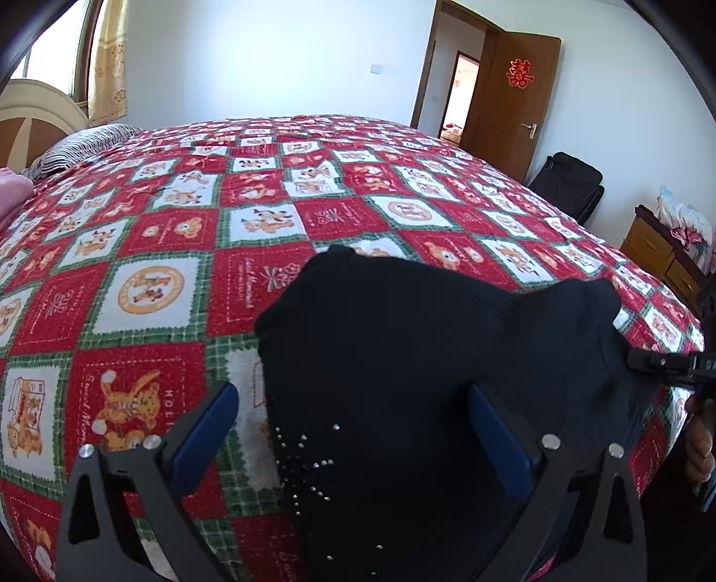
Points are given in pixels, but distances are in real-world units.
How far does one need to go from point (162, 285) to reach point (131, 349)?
58 mm

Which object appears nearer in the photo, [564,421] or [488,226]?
[564,421]

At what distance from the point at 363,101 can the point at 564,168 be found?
178.6 cm

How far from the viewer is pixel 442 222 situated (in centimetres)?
30.0

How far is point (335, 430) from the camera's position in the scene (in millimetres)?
100

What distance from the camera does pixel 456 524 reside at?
77 millimetres

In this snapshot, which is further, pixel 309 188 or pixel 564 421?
pixel 309 188

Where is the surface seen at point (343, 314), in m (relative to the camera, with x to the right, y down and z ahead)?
(-0.003, 0.004, 0.133)

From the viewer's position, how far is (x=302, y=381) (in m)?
0.111

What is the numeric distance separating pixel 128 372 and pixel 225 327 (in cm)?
6.6

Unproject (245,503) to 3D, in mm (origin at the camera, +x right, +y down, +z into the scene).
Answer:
(-43, 82, 85)

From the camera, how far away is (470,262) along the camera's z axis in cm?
24.1

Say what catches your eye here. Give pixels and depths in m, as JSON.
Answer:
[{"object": "black knit pants", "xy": [402, 358], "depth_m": 0.122}]

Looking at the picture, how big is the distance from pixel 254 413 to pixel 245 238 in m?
0.162

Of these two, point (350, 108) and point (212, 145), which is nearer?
point (212, 145)

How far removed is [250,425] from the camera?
0.111 m

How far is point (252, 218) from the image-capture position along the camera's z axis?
0.843 feet

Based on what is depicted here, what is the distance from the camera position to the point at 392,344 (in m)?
0.126
